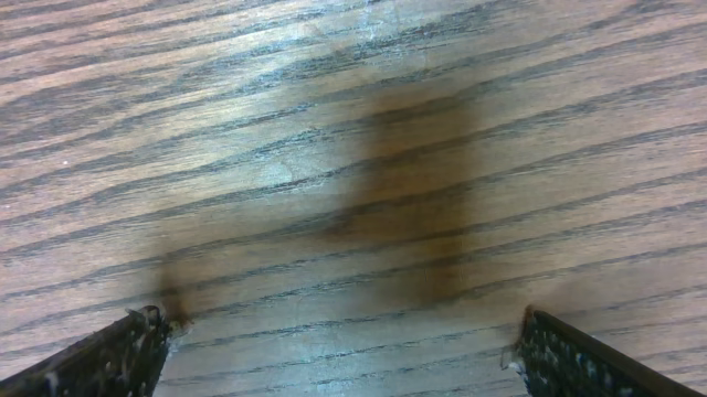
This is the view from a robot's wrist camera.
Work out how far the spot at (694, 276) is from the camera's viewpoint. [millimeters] 93 millimeters.
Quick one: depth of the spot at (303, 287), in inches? 3.9 inches.
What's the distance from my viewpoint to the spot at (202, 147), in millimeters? 91 millimeters.
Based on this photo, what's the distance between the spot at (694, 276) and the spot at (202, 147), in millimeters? 132 millimeters.
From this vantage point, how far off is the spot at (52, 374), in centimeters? 6.1 centimeters.
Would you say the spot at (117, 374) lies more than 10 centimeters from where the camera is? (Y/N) N.
